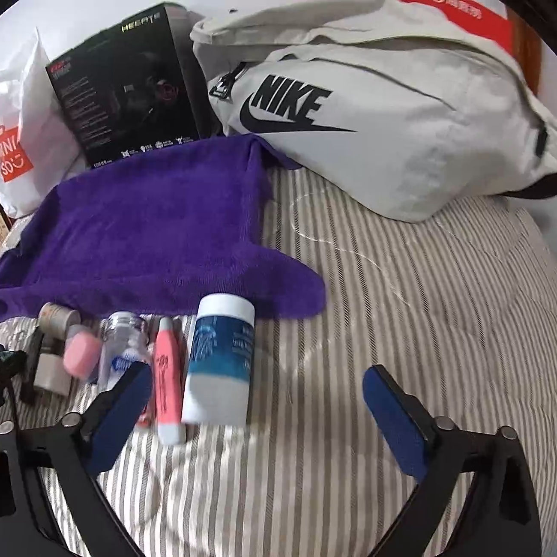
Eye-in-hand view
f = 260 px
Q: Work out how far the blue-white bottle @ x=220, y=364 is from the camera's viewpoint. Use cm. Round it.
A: I'd say 13 centimetres.
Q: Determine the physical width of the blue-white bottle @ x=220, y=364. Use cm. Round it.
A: Close to 3 centimetres.
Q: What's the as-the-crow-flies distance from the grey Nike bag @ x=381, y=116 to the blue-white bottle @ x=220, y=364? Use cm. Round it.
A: About 20 centimetres, straight-line.
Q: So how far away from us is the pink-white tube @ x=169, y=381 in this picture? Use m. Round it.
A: 0.15 metres or so.
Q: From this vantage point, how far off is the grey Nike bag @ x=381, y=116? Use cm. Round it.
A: Estimated at 15 centimetres.
